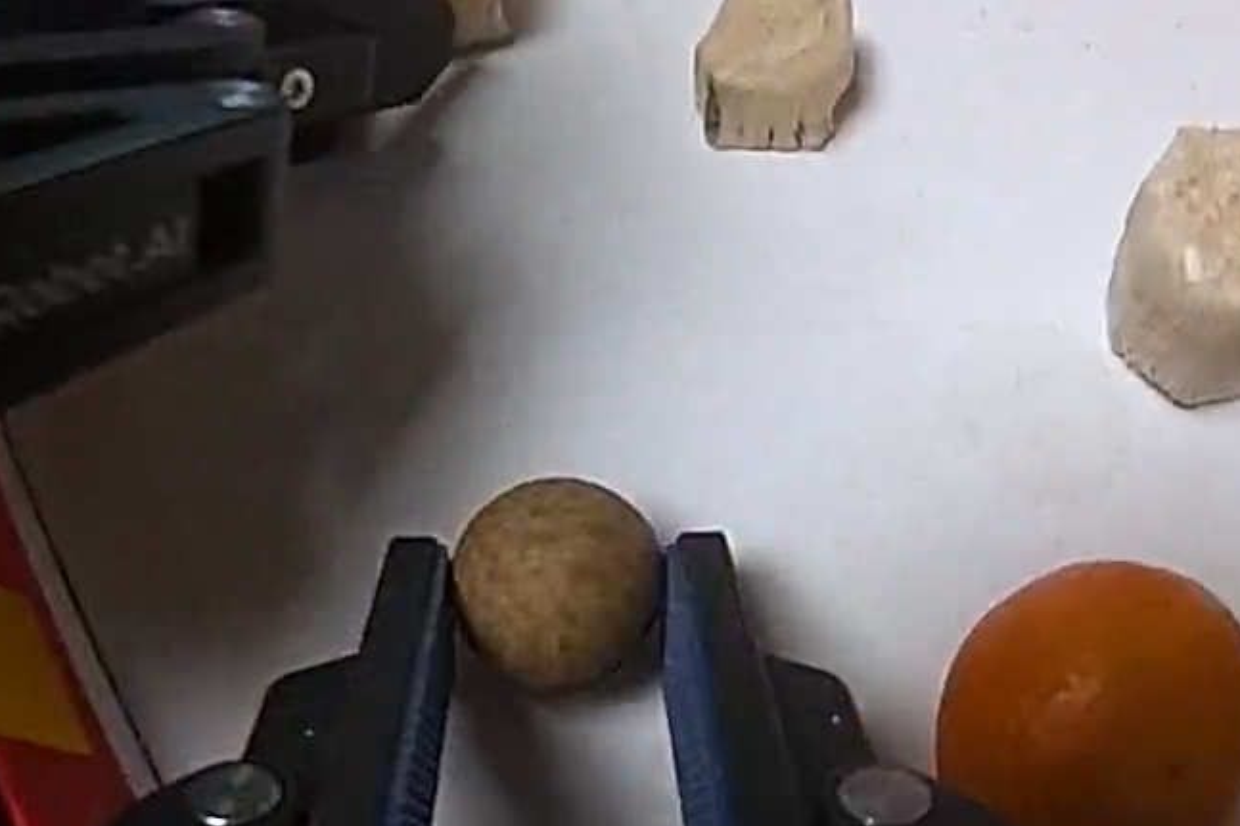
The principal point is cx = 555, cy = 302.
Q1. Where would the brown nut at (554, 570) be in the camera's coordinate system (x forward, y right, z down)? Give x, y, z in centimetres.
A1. (10.7, 0.1, 2.7)

